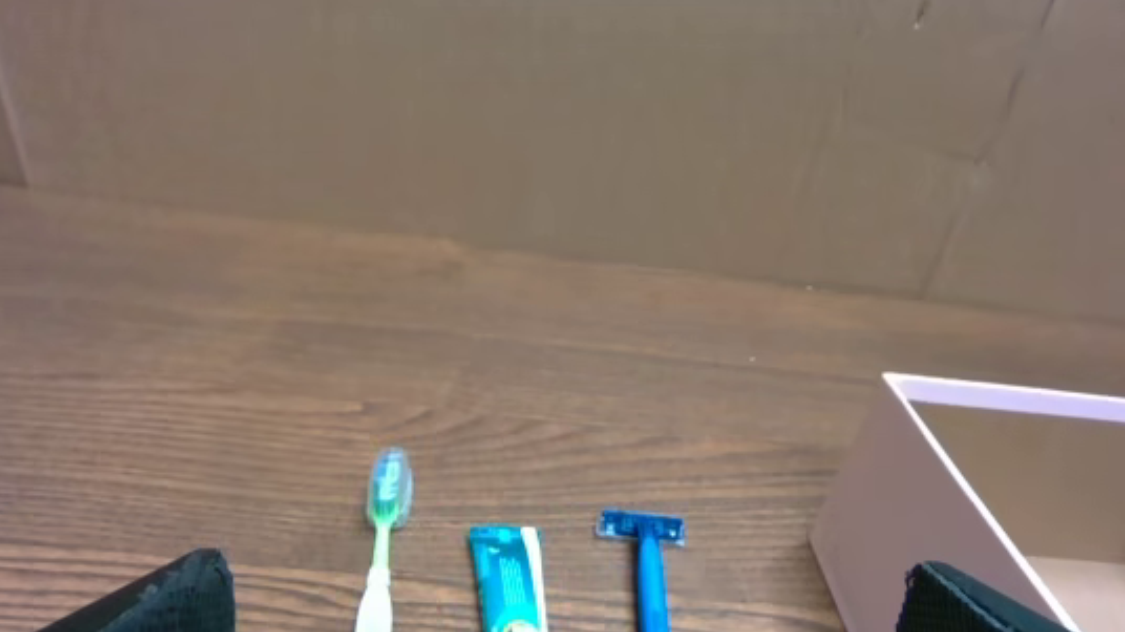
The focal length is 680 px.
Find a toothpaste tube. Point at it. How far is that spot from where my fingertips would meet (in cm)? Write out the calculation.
Where the fingertips would meet: pixel (566, 585), depth ≈ 9.5 cm
Toothpaste tube: pixel (508, 553), depth ≈ 30.1 cm
Ahead = object depth - fingertip depth = 30.1 - 9.5 = 20.6 cm
Right of the fingertips ≈ -2.8 cm
Down from the fingertips ≈ 5.9 cm
Straight-line distance = √(ahead² + right² + down²) = √(20.6² + (-2.8)² + 5.9²) = 21.6 cm
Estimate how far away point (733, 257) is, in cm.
62.2
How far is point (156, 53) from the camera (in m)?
0.520
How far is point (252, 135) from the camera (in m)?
0.555
